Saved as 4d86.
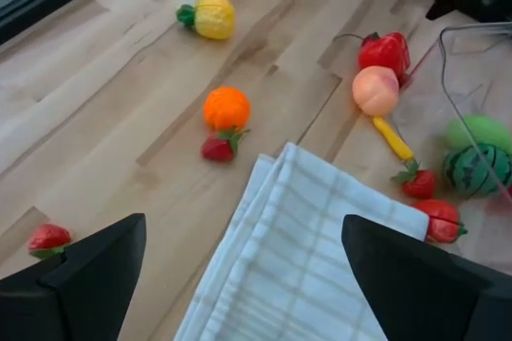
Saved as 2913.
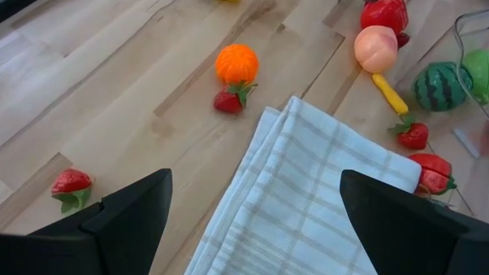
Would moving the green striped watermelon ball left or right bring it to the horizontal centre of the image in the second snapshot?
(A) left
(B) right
(A) left
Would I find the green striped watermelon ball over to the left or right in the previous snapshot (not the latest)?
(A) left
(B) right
(B) right
